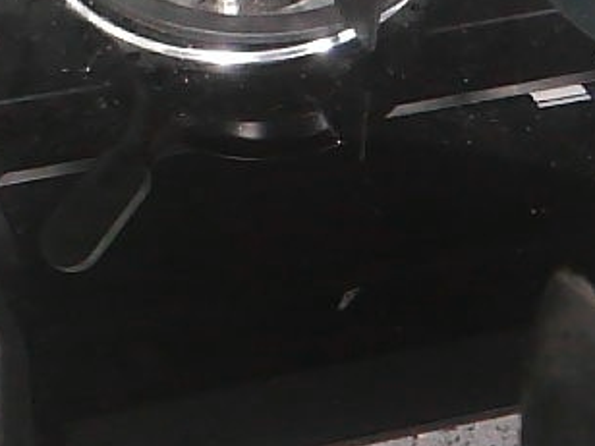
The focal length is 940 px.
Operator: Work out how far point x=447, y=269 is from the camera's viewpoint. (Unit: centimeters) No need to be exact. Spell it out.
Robot: Thirty-two centimetres.
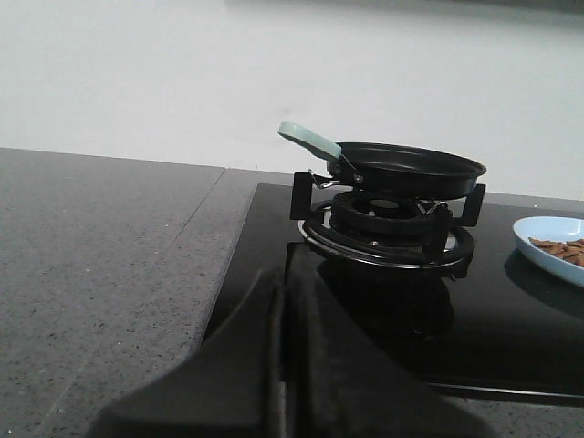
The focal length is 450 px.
Operator: Work out how far point x=286, y=100 is from the camera's viewpoint. (Unit: centimeters) No need to be exact. Spell it out.
Robot: Seventy-one centimetres.
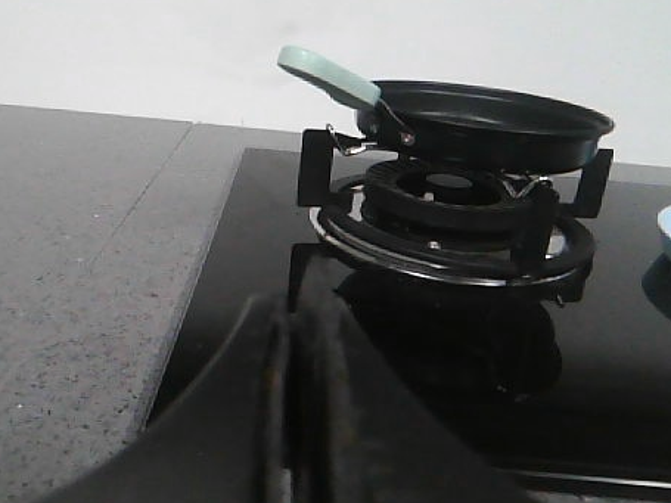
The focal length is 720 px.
Operator: Work out how far point x=101, y=129 is from the camera's viewpoint. (Unit: centimeters) No need to be exact. Spell it out.
Robot: Sixty-seven centimetres.
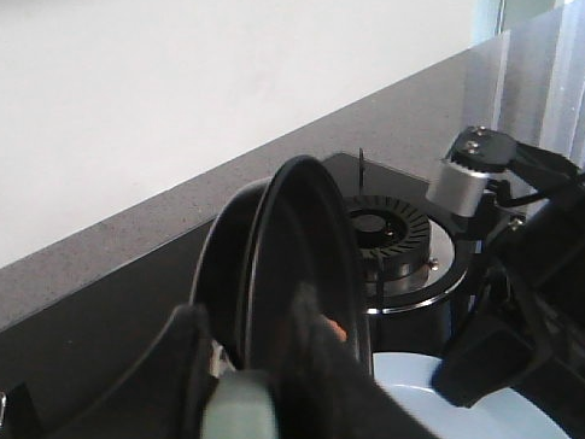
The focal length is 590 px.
Operator: Work out how far point x=210, y=136 is from the camera's viewpoint. (Unit: centimeters) No need to be exact. Spell it out.
Robot: Seventy-four centimetres.
